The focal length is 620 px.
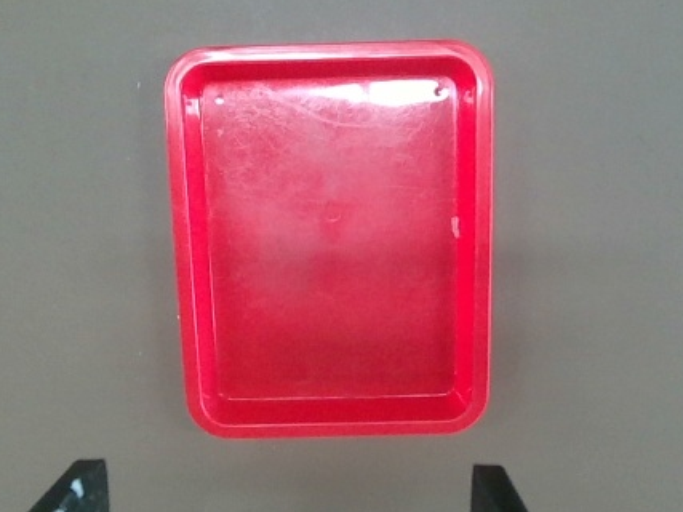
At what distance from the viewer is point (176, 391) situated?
0.570 meters

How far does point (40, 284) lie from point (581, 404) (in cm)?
50.4

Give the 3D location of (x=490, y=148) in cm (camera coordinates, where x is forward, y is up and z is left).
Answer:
(50.8, 8.9, -12.2)

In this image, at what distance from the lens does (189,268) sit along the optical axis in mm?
520

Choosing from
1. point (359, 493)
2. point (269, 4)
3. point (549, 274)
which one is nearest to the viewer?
point (269, 4)

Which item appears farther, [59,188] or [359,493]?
[359,493]

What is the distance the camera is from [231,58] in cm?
49.5

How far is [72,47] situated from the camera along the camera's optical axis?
0.516 meters

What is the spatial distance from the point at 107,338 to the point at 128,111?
0.204 m

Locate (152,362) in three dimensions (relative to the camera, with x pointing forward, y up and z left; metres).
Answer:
(0.565, -0.097, 0.173)

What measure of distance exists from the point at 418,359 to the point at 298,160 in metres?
0.208

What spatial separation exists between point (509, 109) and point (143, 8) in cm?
31.8

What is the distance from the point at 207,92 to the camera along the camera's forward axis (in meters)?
0.520

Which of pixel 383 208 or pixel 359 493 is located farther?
pixel 359 493

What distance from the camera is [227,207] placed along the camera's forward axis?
0.538 meters

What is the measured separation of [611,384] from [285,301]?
30.8cm

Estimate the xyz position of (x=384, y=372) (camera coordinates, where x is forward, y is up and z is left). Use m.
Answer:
(0.566, -0.106, -0.039)

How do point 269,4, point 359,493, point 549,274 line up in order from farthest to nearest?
point 359,493, point 549,274, point 269,4

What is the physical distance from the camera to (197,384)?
21.22 inches

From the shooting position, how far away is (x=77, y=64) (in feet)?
1.700

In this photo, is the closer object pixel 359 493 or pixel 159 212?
pixel 159 212

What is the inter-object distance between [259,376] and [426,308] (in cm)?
16.4

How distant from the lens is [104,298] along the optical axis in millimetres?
555
